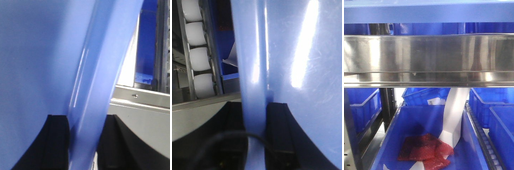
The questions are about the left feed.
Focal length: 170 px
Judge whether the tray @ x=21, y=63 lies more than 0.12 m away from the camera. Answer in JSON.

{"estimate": true}

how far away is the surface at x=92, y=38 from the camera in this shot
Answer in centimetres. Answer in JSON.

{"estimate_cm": 15.2}

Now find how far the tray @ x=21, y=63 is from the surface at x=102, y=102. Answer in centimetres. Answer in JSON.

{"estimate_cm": 11.2}

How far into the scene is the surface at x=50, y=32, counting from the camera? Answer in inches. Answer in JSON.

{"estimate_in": 7.2}

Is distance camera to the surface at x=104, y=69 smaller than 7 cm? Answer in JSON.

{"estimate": false}

